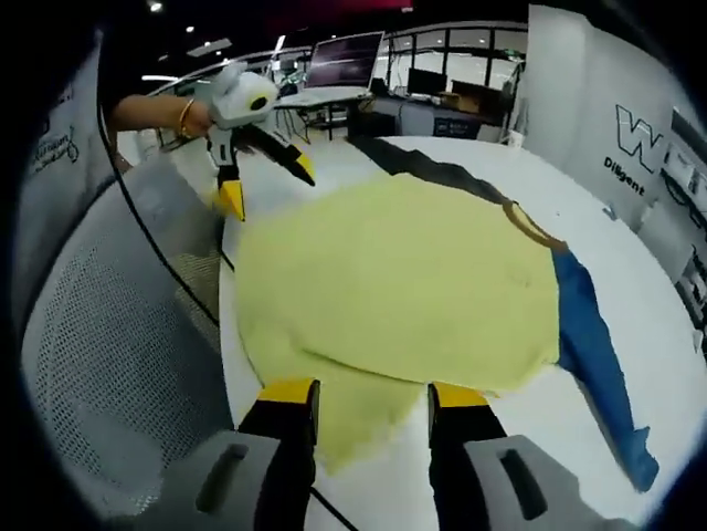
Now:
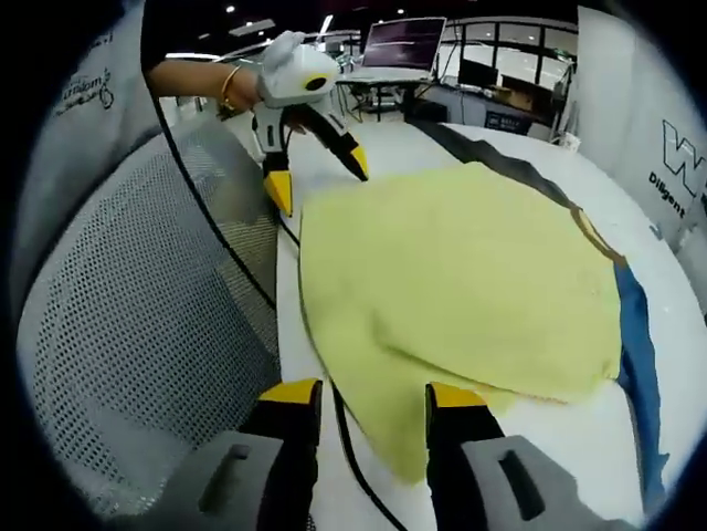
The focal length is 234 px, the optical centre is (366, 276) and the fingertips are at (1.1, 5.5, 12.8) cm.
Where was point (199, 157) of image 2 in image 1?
[152, 200]
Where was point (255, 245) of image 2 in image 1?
[201, 274]
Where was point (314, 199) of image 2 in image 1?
[250, 227]
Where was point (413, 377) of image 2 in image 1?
[348, 383]
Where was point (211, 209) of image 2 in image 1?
[163, 246]
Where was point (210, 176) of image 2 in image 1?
[161, 216]
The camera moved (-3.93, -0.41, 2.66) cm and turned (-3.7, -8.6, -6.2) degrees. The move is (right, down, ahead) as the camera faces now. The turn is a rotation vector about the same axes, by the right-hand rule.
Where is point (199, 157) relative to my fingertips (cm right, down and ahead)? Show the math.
In image 1: (152, 200)
Lens distortion: too large to triangulate
Depth by eye ≈ 15.8 cm
Right of the camera ≈ -15.9 cm
Down from the camera ≈ -11.3 cm
Offset = (right, down, depth) − fingertips = (-15.9, -11.3, 15.8) − (1.1, 5.5, 12.8) = (-17.0, -16.8, 3.0) cm
If I closed now, would that point be between the fingertips? no
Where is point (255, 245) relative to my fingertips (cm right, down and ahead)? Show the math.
In image 1: (201, 274)
Lens distortion: too large to triangulate
Depth by eye ≈ 20.3 cm
Right of the camera ≈ -10.5 cm
Down from the camera ≈ -3.0 cm
Offset = (right, down, depth) − fingertips = (-10.5, -3.0, 20.3) − (1.1, 5.5, 12.8) = (-11.6, -8.5, 7.5) cm
If I closed now, would that point be between the fingertips? no
